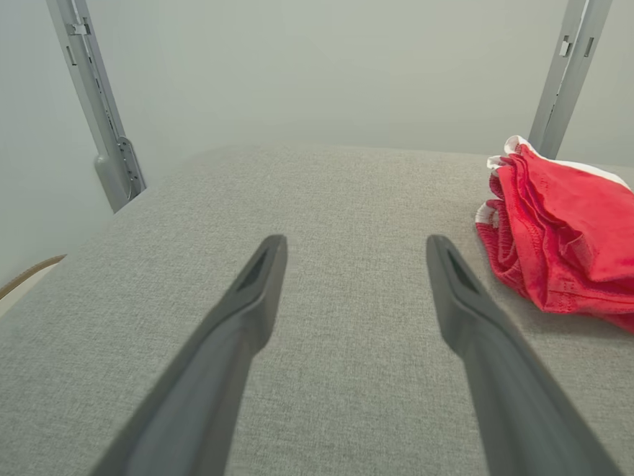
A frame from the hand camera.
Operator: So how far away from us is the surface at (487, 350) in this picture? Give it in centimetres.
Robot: Around 7.1 cm.
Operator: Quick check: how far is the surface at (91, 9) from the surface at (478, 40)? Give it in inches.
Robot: Around 31.6 in.
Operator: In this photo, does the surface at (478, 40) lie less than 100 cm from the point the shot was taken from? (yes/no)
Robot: Yes.
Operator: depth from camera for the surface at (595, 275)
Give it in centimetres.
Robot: Around 21.1 cm.
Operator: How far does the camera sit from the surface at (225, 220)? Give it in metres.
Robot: Around 0.354 m.
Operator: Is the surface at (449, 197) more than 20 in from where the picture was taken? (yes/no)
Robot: No.
